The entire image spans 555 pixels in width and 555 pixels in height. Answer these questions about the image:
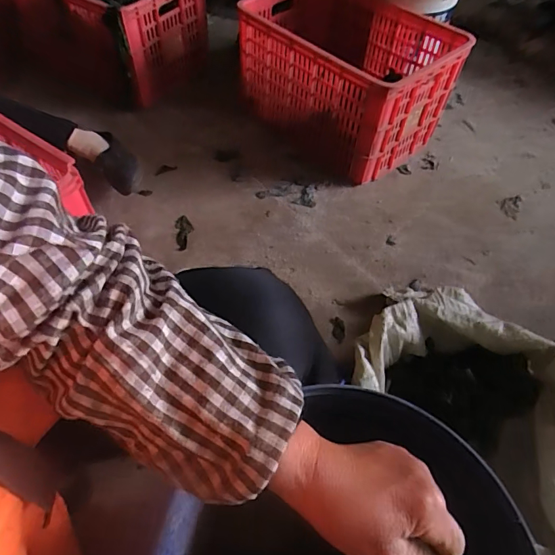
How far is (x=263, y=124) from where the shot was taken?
1261 millimetres

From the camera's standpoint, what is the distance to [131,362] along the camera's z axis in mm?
251

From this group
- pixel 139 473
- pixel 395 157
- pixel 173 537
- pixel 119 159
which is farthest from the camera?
pixel 395 157

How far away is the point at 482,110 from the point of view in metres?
1.35

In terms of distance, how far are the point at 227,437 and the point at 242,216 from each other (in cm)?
83.6

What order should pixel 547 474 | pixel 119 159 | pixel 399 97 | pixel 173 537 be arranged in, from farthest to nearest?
1. pixel 119 159
2. pixel 399 97
3. pixel 547 474
4. pixel 173 537

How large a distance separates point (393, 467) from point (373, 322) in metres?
0.45

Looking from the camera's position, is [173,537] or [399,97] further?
[399,97]

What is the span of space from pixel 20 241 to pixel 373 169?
1020mm

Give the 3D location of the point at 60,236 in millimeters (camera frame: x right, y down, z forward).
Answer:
(-111, -21, 212)

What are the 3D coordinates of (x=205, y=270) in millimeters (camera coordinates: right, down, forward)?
(-64, -6, 376)

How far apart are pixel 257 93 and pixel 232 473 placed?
1.18m

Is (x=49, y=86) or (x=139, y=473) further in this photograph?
(x=49, y=86)

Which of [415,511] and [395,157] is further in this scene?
[395,157]

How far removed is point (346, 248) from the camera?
3.329 ft

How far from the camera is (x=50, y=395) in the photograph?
0.28m

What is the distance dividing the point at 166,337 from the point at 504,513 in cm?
41.8

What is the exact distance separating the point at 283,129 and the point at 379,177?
0.31m

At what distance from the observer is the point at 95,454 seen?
2.340 feet

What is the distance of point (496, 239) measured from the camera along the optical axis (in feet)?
3.45

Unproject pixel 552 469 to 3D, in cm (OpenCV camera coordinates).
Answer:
(36.6, 25.5, 57.9)

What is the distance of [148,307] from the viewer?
10.89 inches

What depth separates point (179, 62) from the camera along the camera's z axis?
127.0cm
